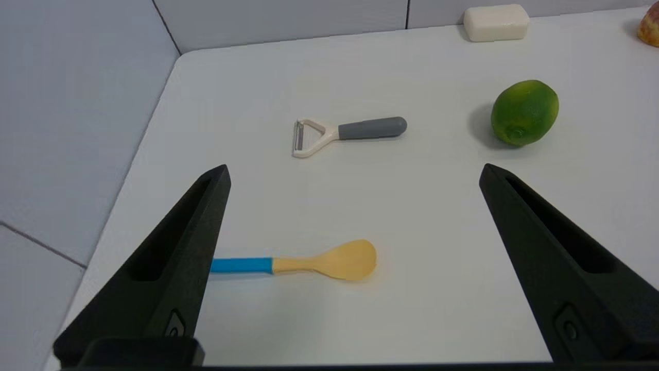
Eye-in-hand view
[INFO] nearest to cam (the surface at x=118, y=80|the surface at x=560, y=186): the surface at x=560, y=186
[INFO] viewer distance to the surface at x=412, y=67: 50 cm
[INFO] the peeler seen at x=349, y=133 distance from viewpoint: 41 cm
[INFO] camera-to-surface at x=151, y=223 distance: 38 cm
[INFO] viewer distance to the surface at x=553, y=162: 38 cm
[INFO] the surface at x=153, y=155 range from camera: 44 cm
